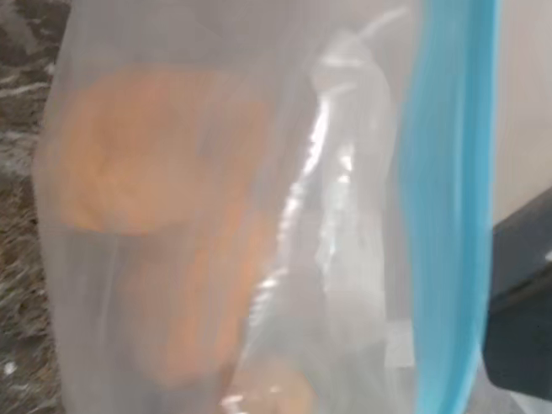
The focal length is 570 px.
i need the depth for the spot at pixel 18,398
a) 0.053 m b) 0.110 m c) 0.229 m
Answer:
c
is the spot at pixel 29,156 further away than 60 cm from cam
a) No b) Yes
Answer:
a
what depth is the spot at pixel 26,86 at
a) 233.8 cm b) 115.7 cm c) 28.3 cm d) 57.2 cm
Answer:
c
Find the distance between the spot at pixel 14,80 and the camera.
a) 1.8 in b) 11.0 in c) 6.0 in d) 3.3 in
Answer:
b
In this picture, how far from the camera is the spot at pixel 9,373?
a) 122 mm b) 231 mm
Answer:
b
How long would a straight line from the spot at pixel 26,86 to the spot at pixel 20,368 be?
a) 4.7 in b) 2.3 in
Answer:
a
